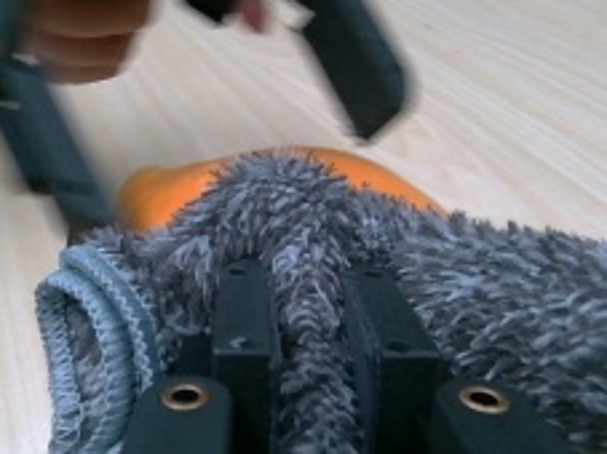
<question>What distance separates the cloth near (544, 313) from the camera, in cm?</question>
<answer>9.8</answer>
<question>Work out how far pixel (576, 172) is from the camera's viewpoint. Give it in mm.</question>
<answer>298</answer>
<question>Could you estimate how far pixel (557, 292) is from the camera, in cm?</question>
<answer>10.1</answer>
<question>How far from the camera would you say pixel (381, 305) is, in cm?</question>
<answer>8.7</answer>
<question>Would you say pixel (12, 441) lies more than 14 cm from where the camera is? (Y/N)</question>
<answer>Y</answer>
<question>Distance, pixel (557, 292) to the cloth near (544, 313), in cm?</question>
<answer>0.6</answer>
